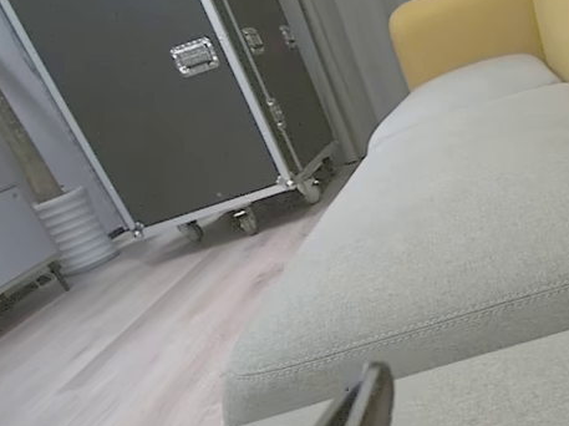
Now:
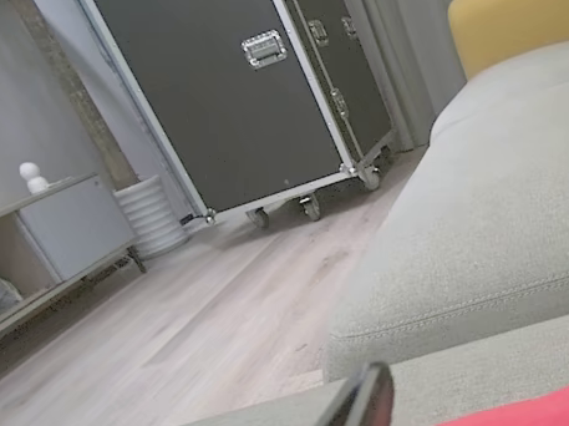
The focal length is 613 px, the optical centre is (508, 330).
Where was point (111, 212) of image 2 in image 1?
[30, 226]
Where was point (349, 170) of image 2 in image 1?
[286, 182]
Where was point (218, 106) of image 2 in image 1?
[146, 115]
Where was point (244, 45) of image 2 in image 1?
[173, 52]
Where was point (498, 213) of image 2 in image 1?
[419, 236]
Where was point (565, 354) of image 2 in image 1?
[466, 409]
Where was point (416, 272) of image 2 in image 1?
[326, 301]
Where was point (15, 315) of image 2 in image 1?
out of view
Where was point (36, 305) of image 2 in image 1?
out of view
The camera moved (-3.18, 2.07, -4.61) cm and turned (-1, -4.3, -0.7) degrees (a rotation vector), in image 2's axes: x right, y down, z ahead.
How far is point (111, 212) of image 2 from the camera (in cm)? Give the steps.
Same point in image 1: (30, 226)
Lens distortion: too large to triangulate
Depth ~ 271.7 cm
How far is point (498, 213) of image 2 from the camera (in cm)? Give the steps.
Same point in image 1: (419, 236)
Lens distortion: small
Without the rotation = (419, 236) rotated by (1, 4.3, 0.7) degrees = (467, 225)
Parallax in x = 467 - 498 = -31 px
Pixels from centre = 467 - 508 = -41 px
Depth = (focal length * move right - pixels from centre * move ahead) / parallax = (613 * (-3.18) - (-41) * (-4.61)) / (-31) = (-1949.34 - 189.01) / (-31) = -2138.35 / (-31) = 69.0 cm
